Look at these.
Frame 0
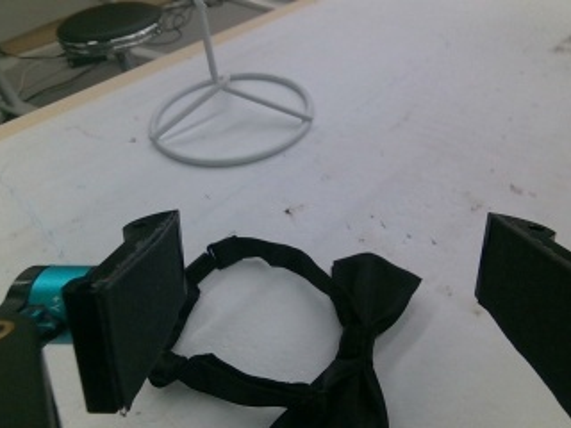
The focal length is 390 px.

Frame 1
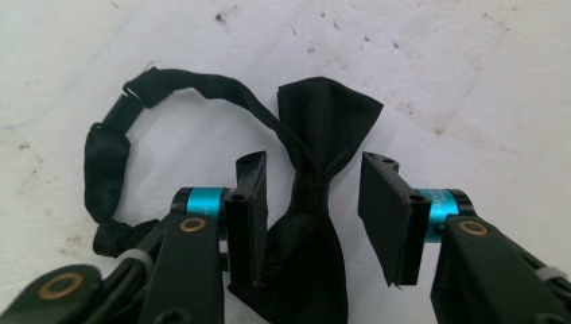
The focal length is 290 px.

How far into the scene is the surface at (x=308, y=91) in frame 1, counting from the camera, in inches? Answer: 4.8 inches.
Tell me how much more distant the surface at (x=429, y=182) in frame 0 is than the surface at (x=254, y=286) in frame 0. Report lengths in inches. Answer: 1.8 inches.
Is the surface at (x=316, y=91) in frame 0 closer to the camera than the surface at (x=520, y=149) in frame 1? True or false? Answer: False.
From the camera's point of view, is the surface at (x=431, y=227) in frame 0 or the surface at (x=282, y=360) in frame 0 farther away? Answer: The surface at (x=431, y=227) in frame 0.
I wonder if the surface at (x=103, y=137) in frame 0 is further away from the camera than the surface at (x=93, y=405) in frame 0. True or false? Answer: True.
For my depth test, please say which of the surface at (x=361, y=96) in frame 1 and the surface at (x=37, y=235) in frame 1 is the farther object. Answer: The surface at (x=37, y=235) in frame 1.
